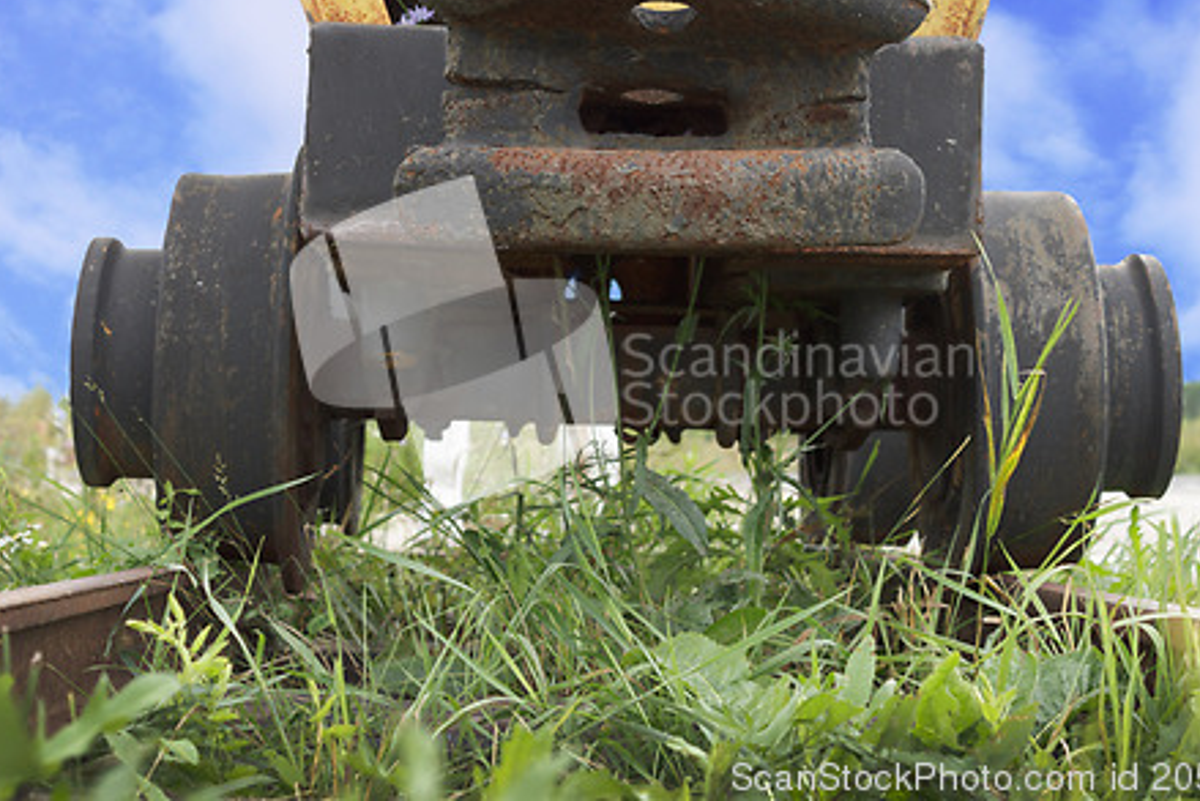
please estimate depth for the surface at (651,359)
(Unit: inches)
65.0 inches, roughly.

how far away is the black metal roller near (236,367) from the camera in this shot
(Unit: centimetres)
Somewhere near 154.5 centimetres.

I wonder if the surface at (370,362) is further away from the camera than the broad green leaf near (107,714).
yes

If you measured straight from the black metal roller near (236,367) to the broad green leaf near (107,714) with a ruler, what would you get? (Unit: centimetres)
approx 66.7 centimetres

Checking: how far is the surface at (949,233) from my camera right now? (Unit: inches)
Roughly 55.6 inches.

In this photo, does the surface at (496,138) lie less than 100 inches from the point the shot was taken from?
yes

